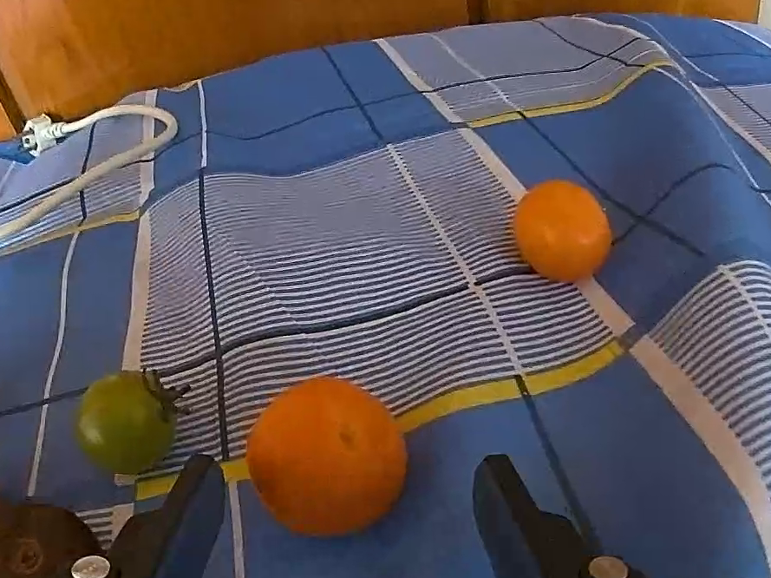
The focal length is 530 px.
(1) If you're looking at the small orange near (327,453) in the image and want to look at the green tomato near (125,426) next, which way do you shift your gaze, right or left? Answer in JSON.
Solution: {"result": "left"}
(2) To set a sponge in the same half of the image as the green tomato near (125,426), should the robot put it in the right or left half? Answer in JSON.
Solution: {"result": "left"}
